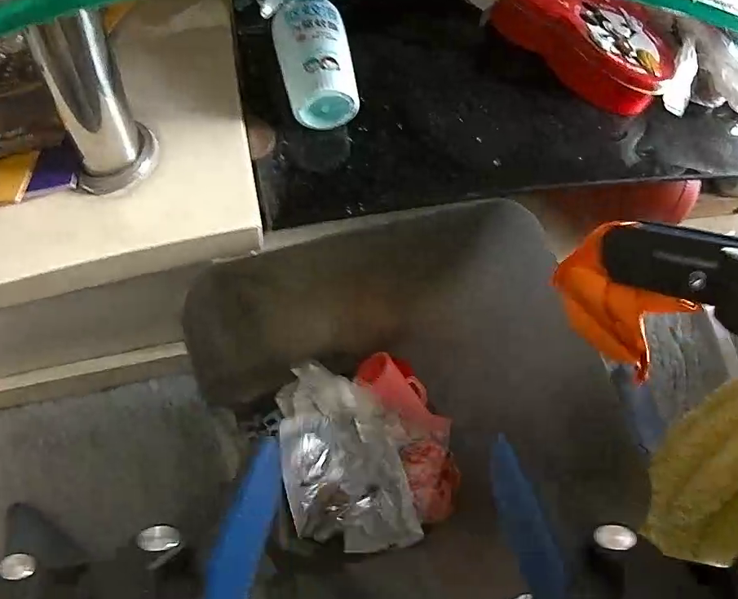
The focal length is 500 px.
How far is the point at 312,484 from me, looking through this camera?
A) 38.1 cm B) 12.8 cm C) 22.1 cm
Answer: A) 38.1 cm
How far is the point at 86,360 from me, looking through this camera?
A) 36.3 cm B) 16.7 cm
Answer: A) 36.3 cm
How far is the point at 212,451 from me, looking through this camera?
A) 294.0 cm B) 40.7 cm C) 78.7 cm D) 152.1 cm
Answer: B) 40.7 cm
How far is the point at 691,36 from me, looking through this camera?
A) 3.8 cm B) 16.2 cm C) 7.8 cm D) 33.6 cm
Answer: D) 33.6 cm
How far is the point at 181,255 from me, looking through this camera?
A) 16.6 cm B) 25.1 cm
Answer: B) 25.1 cm
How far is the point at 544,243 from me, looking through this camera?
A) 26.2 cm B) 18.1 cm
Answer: A) 26.2 cm
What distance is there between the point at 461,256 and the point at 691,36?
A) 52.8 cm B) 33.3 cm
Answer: B) 33.3 cm
